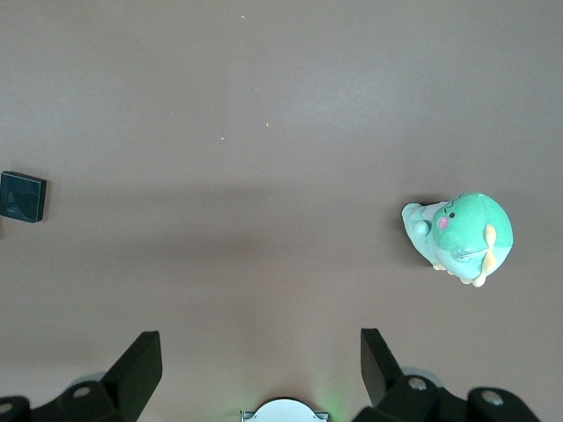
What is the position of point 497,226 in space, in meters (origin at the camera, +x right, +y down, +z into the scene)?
(0.284, 0.019, 0.449)

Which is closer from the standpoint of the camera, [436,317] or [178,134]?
[178,134]

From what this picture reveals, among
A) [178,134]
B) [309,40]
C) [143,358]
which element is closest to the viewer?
[143,358]

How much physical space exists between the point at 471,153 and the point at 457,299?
11.08 inches

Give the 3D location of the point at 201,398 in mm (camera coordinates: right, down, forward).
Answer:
(-177, 399, 723)

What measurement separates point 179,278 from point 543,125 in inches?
28.19

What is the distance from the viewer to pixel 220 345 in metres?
0.694

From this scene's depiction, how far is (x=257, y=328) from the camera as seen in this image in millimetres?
683

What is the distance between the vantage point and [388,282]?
656 mm

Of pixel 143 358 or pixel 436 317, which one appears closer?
pixel 143 358

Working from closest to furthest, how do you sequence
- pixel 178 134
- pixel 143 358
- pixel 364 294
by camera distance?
pixel 143 358 → pixel 178 134 → pixel 364 294

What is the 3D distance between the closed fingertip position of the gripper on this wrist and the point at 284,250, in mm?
484

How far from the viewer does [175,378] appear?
0.714m

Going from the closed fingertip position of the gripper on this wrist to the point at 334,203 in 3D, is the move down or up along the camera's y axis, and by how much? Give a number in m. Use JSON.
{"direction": "up", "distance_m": 0.076}

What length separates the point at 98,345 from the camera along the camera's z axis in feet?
2.300

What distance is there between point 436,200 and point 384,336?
28.7cm

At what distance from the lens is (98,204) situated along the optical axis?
0.637m

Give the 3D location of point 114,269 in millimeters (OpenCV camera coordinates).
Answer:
(-331, 112, 664)

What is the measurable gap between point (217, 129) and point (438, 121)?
38.7cm

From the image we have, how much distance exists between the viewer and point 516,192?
612 millimetres

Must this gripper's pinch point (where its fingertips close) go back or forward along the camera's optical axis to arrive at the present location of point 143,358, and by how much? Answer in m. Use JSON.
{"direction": "back", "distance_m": 0.033}

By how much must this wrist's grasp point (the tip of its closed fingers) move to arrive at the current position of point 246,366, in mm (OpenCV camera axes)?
(-66, 260, 539)

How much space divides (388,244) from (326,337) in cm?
22.4

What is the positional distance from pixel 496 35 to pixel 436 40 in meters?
0.098

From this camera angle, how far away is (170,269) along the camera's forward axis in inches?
26.03

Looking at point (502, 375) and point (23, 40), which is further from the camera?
point (502, 375)

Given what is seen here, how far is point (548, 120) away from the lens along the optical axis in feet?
1.917
